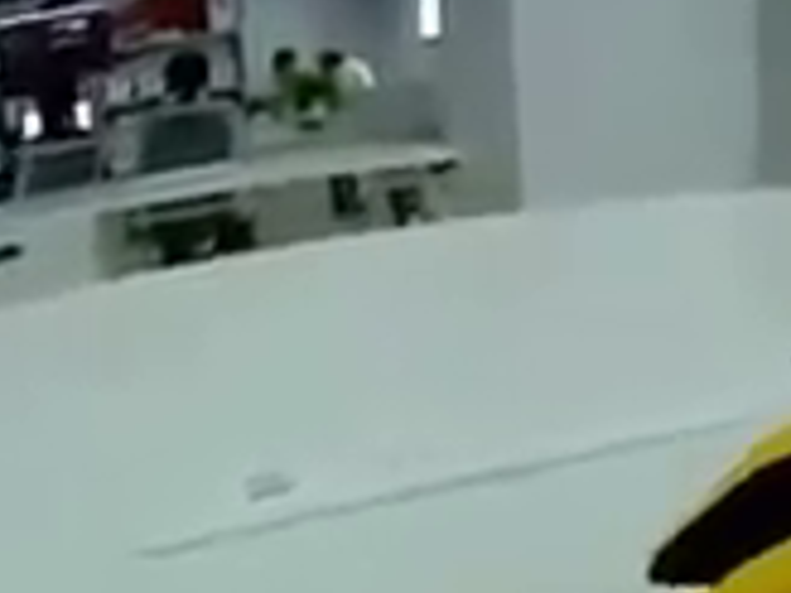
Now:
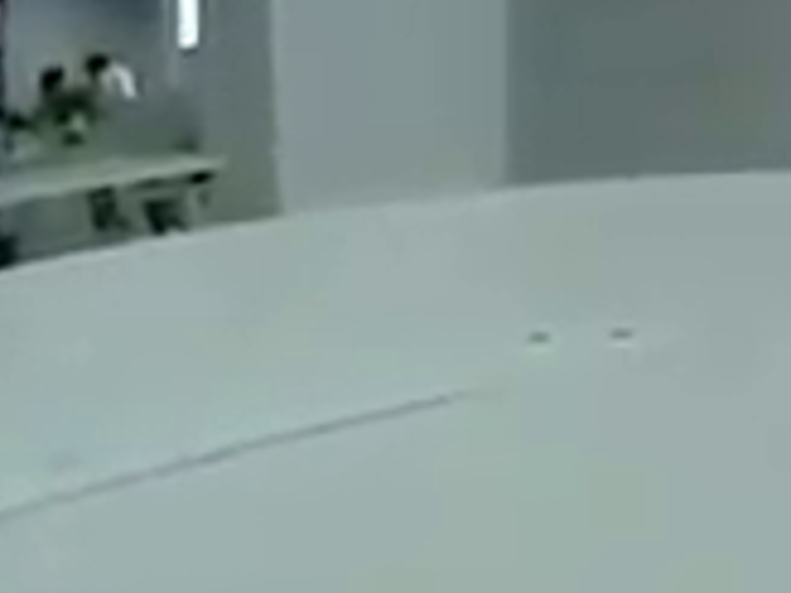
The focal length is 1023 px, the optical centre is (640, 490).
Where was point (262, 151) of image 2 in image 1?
[506, 143]
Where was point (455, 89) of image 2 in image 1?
[700, 86]
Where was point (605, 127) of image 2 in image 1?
out of view
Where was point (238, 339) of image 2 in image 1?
[463, 345]
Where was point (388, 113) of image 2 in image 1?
[631, 109]
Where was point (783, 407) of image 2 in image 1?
out of view
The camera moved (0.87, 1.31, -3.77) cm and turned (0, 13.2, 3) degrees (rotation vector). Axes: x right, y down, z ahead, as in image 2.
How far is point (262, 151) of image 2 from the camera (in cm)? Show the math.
Match in image 1: (506, 143)
Lens distortion: too large to triangulate
Estimated depth: about 232.0 cm
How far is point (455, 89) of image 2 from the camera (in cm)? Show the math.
Match in image 1: (700, 86)
Lens distortion: too large to triangulate
Estimated depth: about 255.8 cm
